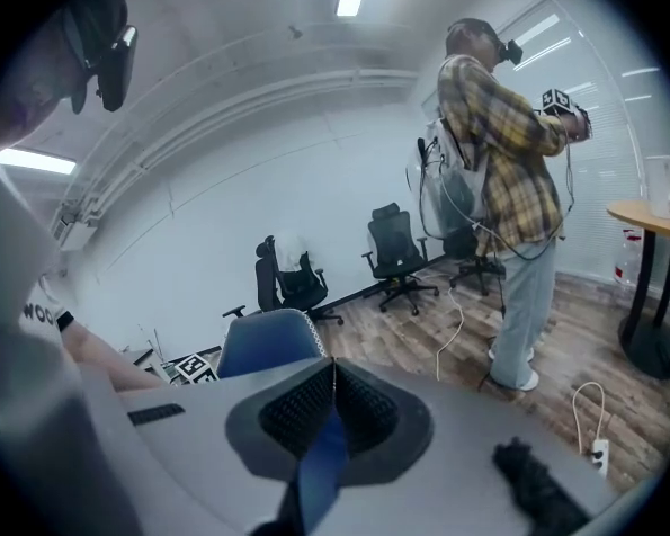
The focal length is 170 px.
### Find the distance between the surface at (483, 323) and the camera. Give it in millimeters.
Close to 1009 mm.

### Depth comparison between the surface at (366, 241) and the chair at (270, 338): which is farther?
It's the surface at (366, 241).

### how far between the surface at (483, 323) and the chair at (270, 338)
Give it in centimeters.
Around 146.1 cm.

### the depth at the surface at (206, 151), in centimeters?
Roughly 176.8 cm from the viewpoint.

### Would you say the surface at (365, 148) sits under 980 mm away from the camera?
no

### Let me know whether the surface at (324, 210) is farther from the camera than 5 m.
no

